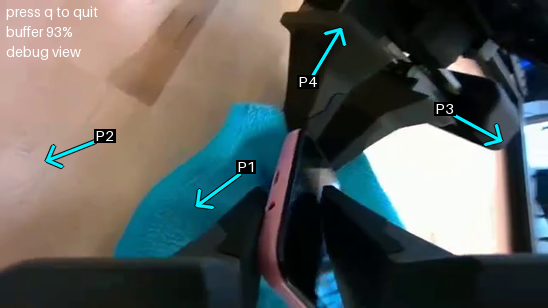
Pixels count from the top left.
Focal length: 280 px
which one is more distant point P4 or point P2 Point P4
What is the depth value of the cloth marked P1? 0.109m
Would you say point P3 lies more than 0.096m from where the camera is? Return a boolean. True
